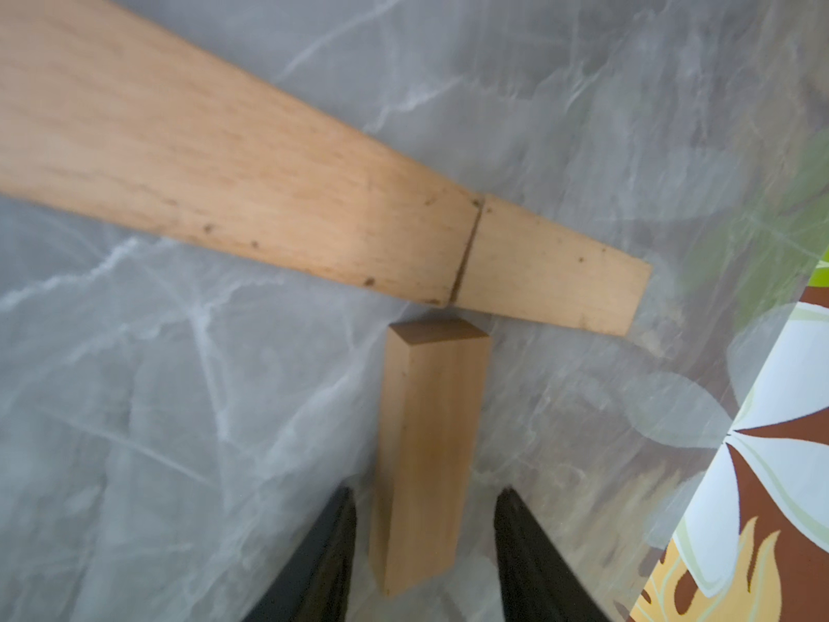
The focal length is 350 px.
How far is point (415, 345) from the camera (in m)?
0.080
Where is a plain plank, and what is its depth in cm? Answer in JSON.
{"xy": [437, 355], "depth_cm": 8.3}
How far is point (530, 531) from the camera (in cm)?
7.7
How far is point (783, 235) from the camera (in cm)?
20.0
